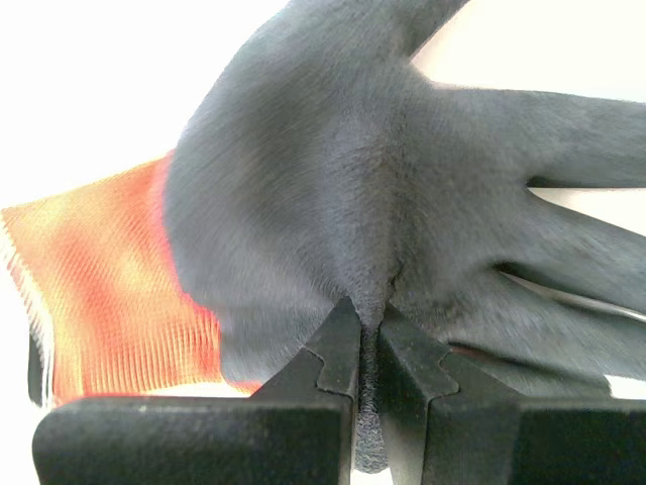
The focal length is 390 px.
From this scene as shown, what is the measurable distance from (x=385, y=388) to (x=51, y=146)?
0.140 metres

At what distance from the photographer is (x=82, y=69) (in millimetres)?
131

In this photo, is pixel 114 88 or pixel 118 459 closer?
pixel 118 459

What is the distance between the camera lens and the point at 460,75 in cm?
12.3

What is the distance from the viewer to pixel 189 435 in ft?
0.113

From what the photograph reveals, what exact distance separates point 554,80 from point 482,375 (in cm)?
10.3

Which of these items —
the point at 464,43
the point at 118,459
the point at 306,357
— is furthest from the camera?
the point at 464,43

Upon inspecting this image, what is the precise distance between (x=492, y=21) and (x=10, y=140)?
0.168m

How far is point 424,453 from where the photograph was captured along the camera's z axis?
59 millimetres

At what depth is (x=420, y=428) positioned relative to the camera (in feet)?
0.199

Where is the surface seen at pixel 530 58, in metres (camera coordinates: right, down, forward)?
(0.063, -0.058, 0.120)

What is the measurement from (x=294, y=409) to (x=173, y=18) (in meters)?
0.135

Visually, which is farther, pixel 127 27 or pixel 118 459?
pixel 127 27

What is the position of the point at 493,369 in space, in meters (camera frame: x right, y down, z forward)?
(0.058, 0.044, 0.138)

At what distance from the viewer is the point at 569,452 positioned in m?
0.035

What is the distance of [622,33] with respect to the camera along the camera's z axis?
0.390ft

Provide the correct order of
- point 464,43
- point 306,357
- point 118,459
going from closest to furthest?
1. point 118,459
2. point 306,357
3. point 464,43

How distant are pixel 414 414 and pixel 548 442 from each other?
3.1 cm

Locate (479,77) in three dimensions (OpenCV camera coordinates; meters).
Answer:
(0.048, -0.053, 0.123)

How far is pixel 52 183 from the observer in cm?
13.9

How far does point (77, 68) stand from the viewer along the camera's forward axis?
13.1 cm

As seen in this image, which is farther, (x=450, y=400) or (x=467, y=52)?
(x=467, y=52)
